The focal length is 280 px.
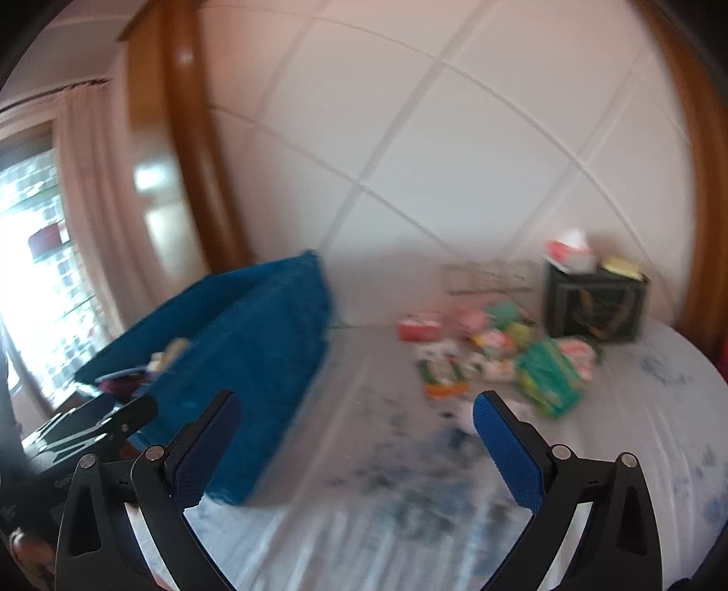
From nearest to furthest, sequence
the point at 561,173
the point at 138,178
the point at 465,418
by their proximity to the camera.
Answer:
the point at 465,418 < the point at 561,173 < the point at 138,178

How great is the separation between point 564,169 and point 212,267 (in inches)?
42.43

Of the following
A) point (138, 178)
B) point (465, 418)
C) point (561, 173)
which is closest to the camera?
point (465, 418)

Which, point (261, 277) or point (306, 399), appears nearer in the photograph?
point (306, 399)

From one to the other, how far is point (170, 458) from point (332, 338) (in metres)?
0.840

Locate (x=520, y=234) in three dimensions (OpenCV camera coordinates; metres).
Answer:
(0.414, -0.198, 0.607)

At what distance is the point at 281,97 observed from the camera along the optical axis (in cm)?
61.8

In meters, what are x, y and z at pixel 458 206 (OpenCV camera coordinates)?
(0.252, -0.266, 0.635)

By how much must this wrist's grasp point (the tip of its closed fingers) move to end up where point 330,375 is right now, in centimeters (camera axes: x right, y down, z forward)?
(-7.5, 13.2, 60.4)

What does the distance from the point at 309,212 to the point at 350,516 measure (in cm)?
75.9

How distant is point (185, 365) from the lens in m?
0.309

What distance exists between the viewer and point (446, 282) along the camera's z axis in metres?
0.742

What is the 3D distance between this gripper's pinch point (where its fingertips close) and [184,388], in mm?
279

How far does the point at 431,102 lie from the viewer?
52.0 centimetres

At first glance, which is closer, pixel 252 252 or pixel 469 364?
pixel 469 364

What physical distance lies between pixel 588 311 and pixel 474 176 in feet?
1.387

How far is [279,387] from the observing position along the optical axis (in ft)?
1.583

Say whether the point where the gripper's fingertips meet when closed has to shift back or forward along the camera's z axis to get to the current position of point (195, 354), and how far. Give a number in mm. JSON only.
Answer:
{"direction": "forward", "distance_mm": 199}

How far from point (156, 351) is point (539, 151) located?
3.535 feet

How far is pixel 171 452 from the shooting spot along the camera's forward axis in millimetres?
63

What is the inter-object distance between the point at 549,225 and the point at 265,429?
2.576ft

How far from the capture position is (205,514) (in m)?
0.385

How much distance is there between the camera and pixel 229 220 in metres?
0.783

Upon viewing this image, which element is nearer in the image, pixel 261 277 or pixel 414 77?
pixel 414 77

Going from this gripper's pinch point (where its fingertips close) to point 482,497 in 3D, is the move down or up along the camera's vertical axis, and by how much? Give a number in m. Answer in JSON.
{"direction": "down", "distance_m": 0.252}

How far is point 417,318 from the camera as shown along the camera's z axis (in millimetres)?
779

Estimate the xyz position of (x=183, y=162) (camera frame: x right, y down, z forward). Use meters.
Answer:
(-0.571, -0.491, 0.691)
